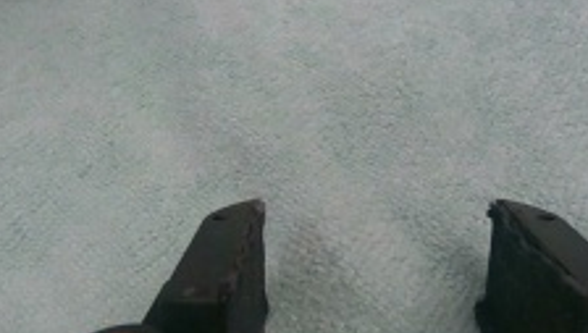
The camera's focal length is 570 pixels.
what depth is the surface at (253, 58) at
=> 16.9 cm.
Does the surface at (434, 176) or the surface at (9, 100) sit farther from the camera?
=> The surface at (9, 100).
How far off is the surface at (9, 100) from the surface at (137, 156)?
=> 5.2 cm.
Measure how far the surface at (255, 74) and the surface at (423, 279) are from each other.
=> 7.5 cm.
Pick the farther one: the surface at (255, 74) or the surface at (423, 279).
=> The surface at (255, 74).
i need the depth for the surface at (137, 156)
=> 14.9 cm.
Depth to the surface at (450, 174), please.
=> 10.9 cm.
